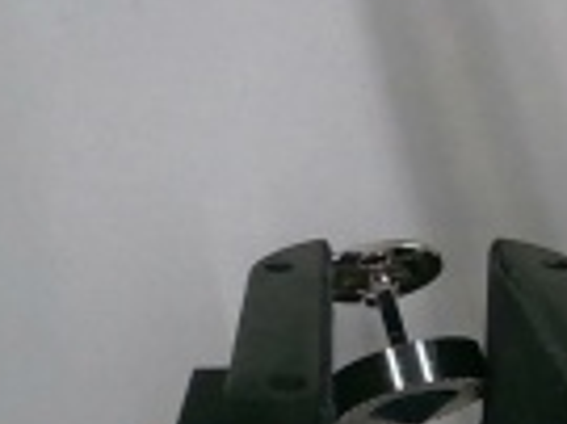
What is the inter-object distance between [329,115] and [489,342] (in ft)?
0.19

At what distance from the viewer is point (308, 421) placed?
0.07 m

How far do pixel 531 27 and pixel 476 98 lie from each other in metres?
0.02

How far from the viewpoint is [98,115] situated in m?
0.15

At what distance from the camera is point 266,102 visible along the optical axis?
14.8 cm

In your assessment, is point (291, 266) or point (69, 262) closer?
point (291, 266)

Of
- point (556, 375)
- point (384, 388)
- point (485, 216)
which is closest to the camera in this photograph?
point (556, 375)

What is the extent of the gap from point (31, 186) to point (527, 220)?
0.08 meters

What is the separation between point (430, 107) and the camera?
0.14 meters

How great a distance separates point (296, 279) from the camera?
0.313 feet

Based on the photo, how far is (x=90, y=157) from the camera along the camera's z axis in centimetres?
14.8

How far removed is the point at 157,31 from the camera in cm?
15.3

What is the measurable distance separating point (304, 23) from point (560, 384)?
0.09m

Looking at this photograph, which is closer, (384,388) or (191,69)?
(384,388)

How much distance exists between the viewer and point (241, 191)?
144 mm

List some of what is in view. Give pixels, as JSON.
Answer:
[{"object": "silver cufflink", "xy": [396, 350]}]

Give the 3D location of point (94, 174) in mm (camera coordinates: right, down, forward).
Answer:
(-30, -6, 147)

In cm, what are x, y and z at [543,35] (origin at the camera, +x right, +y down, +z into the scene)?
(4.2, -2.9, 14.7)
